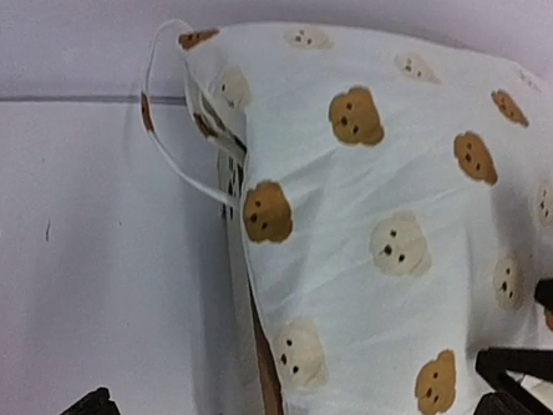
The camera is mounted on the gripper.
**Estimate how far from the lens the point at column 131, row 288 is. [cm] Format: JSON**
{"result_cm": 41.1}

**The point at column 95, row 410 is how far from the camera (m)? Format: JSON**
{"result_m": 0.087}

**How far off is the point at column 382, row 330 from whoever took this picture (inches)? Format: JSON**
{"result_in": 8.6}

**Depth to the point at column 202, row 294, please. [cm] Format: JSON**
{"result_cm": 42.1}

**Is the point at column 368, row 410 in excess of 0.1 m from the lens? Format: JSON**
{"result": true}

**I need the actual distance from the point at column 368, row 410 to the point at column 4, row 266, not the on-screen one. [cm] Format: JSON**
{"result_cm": 39.3}

